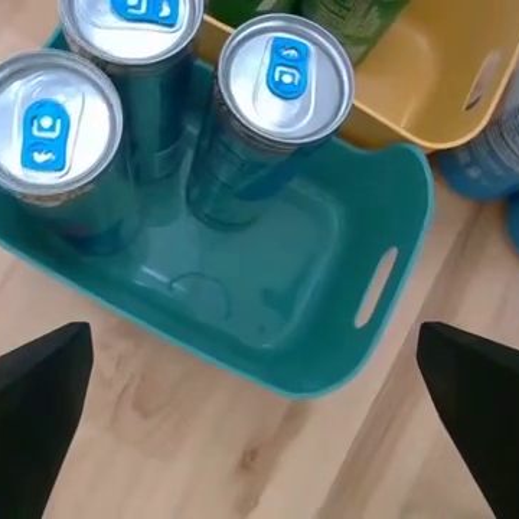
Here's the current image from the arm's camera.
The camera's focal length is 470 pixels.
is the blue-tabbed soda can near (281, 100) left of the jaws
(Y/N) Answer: N
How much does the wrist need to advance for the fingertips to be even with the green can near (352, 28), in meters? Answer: about 0.201m
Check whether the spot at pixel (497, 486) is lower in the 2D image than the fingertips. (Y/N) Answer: Y
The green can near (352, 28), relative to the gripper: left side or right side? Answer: right
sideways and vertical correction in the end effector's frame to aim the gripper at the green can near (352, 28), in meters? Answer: 0.065m to the right; 0.092m up
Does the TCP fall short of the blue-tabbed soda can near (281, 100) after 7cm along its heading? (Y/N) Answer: Y
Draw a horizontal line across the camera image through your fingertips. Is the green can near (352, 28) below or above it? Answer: above
